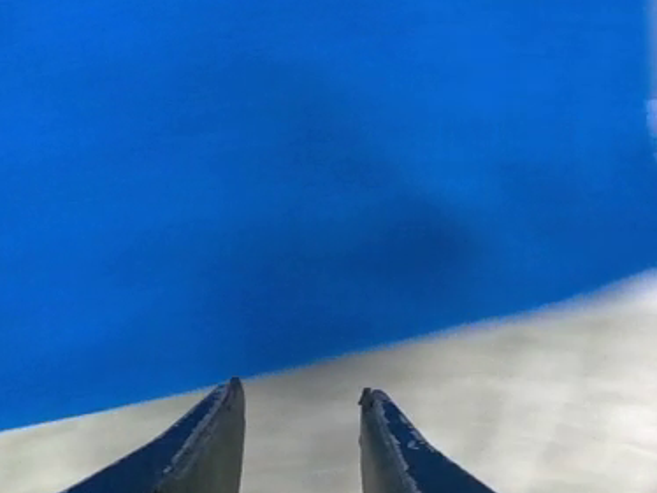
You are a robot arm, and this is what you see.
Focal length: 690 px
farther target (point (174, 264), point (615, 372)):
Point (615, 372).
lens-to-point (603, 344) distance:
27.0 centimetres.
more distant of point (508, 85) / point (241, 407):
Point (508, 85).
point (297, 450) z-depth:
22.8 centimetres.
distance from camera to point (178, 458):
9.7 centimetres.
